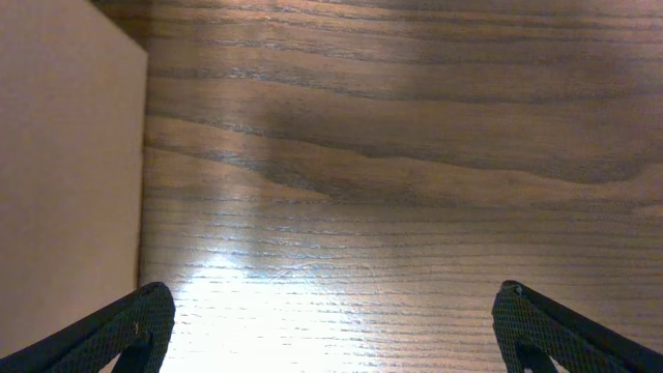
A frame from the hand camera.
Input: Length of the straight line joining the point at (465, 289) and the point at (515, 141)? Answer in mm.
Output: Roughly 70 millimetres.
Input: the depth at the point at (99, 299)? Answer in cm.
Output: 13.1 centimetres.
